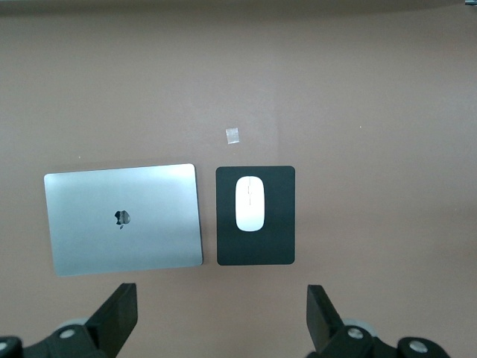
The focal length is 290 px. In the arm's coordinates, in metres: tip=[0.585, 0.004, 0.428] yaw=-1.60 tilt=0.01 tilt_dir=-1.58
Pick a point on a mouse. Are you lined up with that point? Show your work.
Mouse: at (249, 186)
Going straight down, the gripper lands at: (233, 194)
Gap right in the picture ≈ 0.034 m
Gap up in the picture ≈ 0.014 m
Picture right, in the arm's axes = (cos(yaw), sin(yaw)) = (cos(-1.60), sin(-1.60)) = (-0.029, -1.000)
Picture up, in the arm's axes = (-sin(yaw), cos(yaw)) = (1.000, -0.029)
Move = gap right × picture right + gap up × picture up = 0.034 × (-0.029, -1.000) + 0.014 × (1.000, -0.029) = (0.013, -0.034) m
Goal = tip + move = (0.585, 0.004) + (0.013, -0.034) = (0.598, -0.030) m
Distance to move = √(0.013² + (-0.034)²) = 0.036 m
Lined up (within 0.02 m)? 0.036 ≥ 0.02, so no
